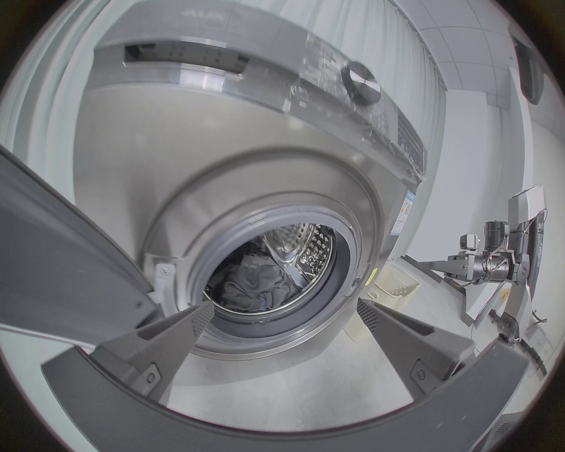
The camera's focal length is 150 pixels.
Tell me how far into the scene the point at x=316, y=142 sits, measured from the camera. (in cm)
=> 15.2cm
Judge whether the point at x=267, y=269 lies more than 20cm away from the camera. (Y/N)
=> Y
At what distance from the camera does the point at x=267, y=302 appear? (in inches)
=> 14.9in
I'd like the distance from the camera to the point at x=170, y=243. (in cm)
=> 14.4cm
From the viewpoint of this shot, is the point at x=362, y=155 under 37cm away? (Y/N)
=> Y
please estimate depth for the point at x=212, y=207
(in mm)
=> 149mm
